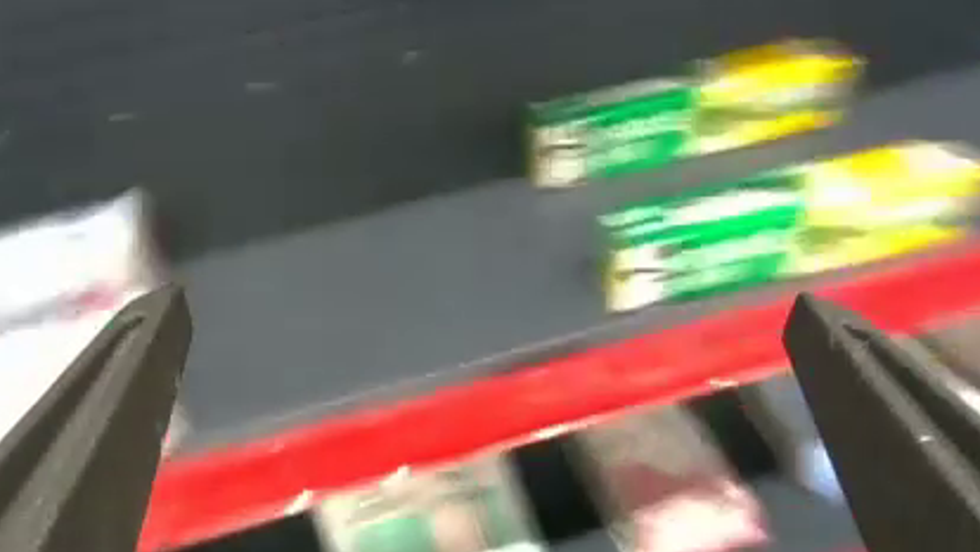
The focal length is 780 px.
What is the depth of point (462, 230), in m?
0.422
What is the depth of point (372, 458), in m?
0.353
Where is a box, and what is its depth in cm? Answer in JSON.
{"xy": [758, 93], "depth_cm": 43.9}
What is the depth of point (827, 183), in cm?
34.8
